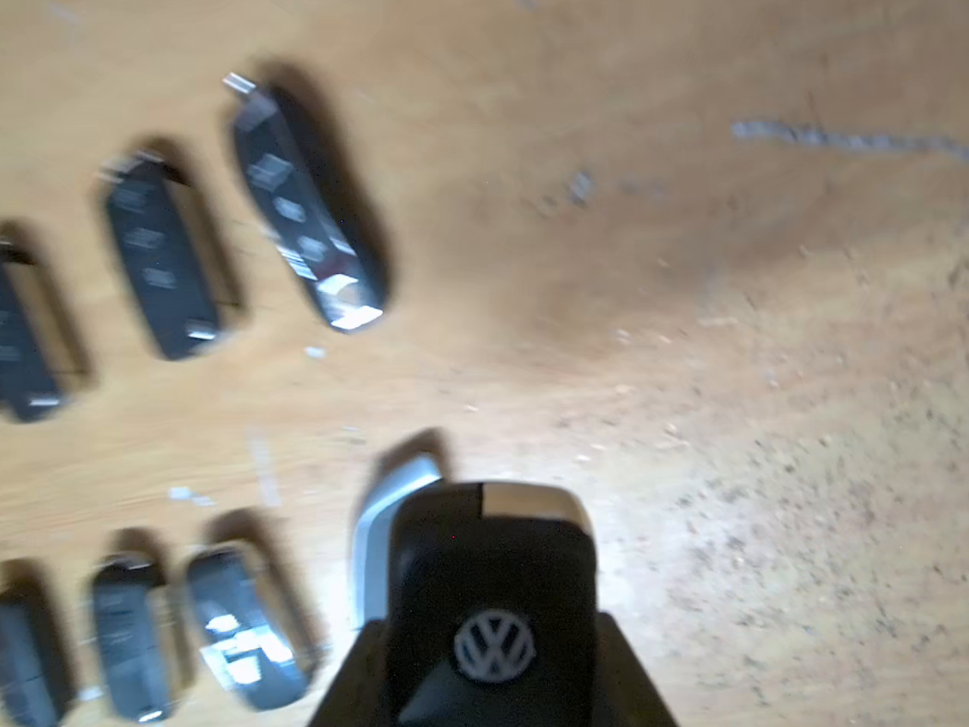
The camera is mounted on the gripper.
### width of the black car key at (288, 167) less than 1 cm?
No.

### Do you think the black plastic Volkswagen key fob at (152, 205) is narrow enough for the gripper fingers if they open to 7.2 cm?
Yes.

### Which 3D move takes the black plastic Volkswagen key fob at (152, 205) to the black car key at (288, 167), stated as camera left/right, up/down and forward/back distances? Report lengths in centimetres. Use signs: + is right and up and forward.
(+5.3, +0.7, -1.6)

